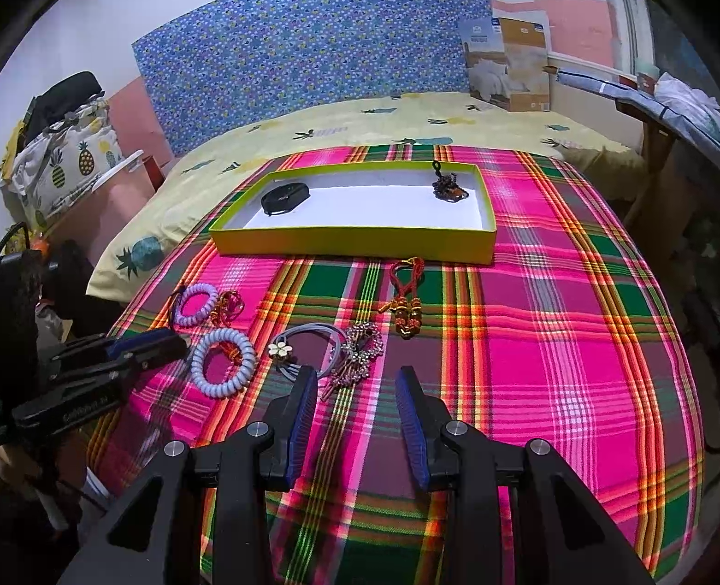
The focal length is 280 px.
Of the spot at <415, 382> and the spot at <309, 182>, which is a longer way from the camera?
the spot at <309, 182>
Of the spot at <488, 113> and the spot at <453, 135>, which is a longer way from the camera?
the spot at <488, 113>
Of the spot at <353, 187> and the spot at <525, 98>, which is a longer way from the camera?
the spot at <525, 98>
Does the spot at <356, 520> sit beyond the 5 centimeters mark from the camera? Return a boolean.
true
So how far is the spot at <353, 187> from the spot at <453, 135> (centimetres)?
about 57.2 centimeters
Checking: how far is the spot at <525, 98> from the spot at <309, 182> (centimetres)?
about 135.0 centimeters
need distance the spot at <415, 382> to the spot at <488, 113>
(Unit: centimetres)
about 128.9 centimeters
